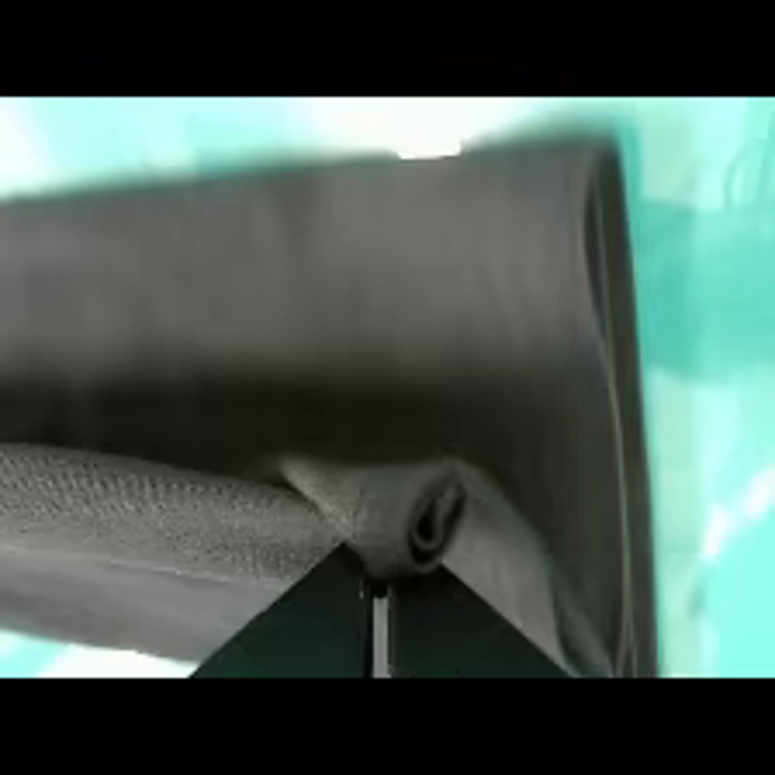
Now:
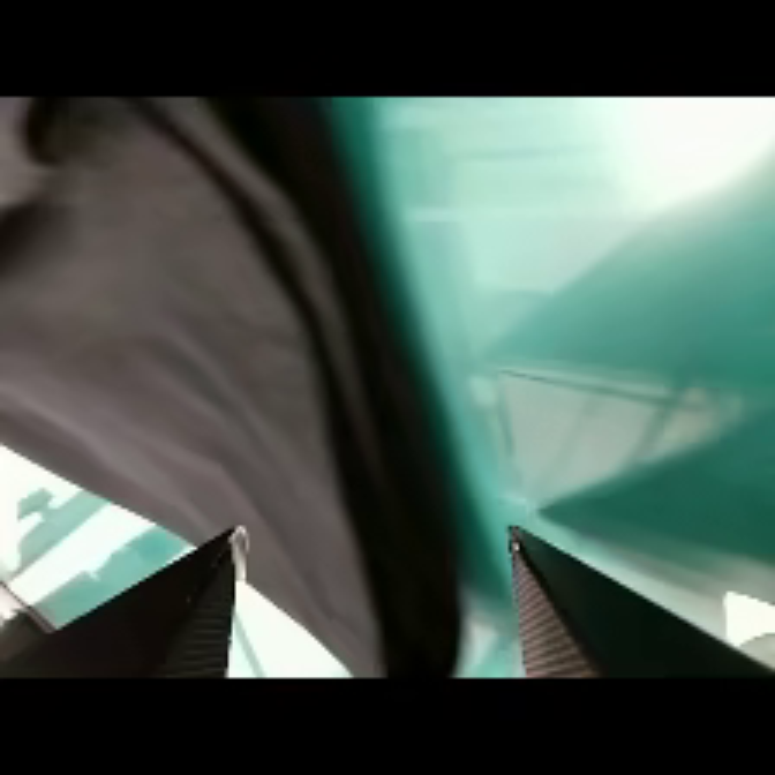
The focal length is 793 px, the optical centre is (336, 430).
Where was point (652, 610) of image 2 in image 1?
on the gripper
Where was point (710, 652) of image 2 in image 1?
on the gripper
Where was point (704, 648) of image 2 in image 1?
on the gripper
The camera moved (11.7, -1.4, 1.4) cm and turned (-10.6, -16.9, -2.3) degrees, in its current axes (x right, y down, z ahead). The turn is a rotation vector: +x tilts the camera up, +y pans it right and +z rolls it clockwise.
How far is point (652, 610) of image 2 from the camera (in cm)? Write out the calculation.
Match in image 1: it moves with the camera, so can't triangulate
Estimated depth ≈ 12.5 cm
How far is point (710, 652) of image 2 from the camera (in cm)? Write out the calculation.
Match in image 1: it moves with the camera, so can't triangulate
Estimated depth ≈ 11.2 cm
